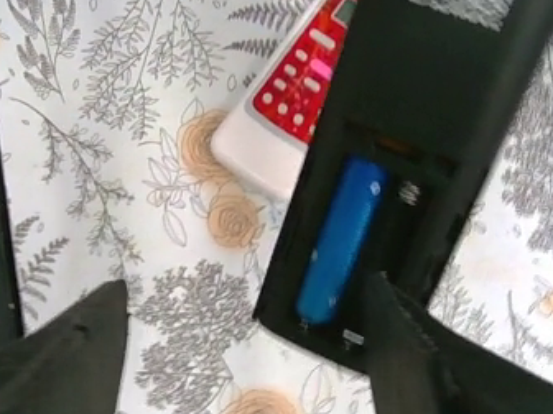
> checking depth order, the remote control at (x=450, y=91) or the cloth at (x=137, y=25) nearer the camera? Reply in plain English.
The remote control is nearer the lens.
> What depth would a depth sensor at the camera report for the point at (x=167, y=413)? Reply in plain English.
That's 31.8 centimeters.
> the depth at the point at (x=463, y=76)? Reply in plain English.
Close to 13.0 centimeters.
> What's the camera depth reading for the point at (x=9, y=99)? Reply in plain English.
About 34.2 centimeters from the camera.
